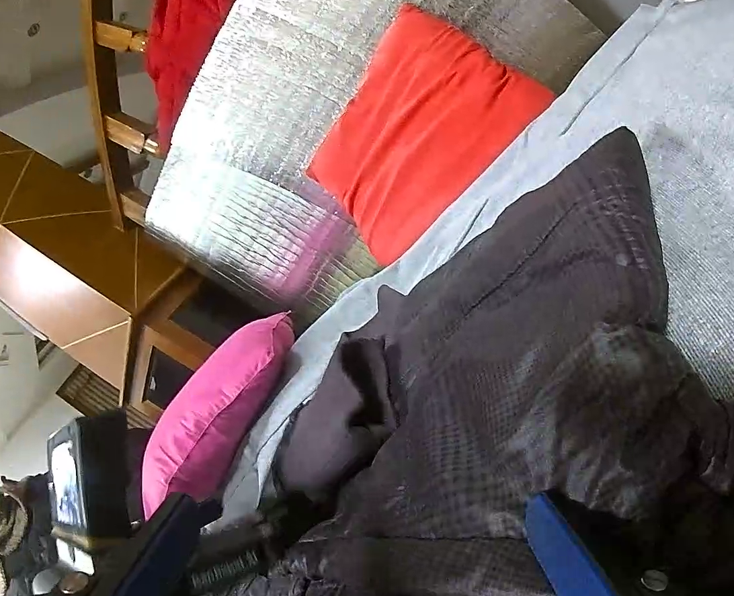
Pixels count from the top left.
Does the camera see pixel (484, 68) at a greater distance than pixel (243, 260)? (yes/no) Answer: No.
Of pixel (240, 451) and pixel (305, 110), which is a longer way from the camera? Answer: pixel (305, 110)
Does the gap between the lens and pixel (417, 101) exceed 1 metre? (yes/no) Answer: No.
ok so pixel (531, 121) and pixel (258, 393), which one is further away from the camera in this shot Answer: pixel (258, 393)
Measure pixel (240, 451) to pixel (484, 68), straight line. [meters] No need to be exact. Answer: 0.70
